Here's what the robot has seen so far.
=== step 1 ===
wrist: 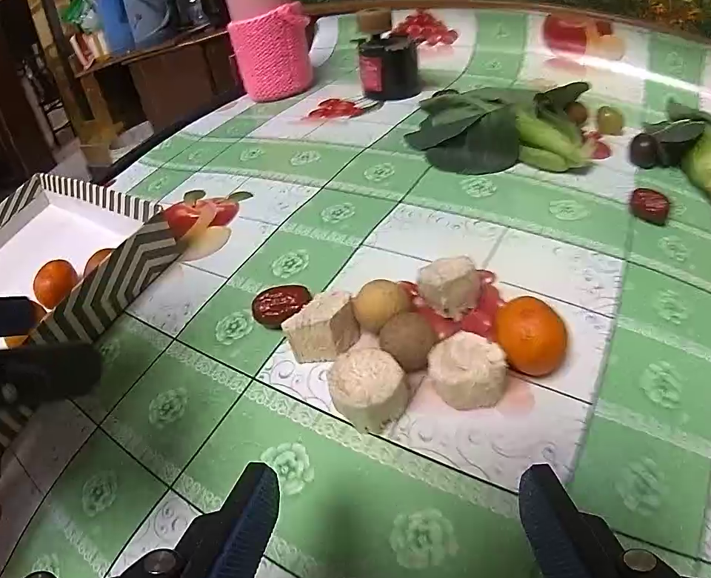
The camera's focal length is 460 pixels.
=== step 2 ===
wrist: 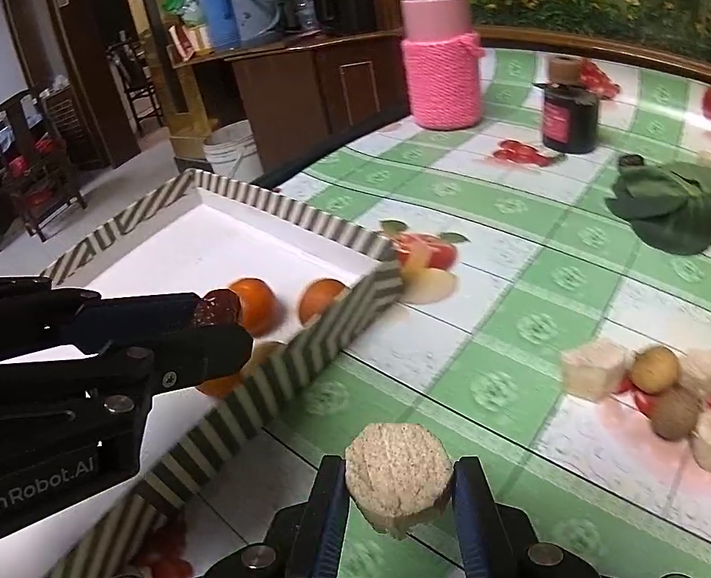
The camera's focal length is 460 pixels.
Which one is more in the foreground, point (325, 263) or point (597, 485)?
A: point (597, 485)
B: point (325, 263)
A
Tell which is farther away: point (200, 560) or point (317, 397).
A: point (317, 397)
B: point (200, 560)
A
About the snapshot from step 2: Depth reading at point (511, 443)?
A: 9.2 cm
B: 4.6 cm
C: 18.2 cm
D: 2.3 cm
C
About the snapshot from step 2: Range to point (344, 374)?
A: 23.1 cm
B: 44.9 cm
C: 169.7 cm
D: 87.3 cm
A
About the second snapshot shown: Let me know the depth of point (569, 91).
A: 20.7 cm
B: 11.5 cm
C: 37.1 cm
C
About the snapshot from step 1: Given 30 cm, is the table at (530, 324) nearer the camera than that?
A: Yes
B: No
A
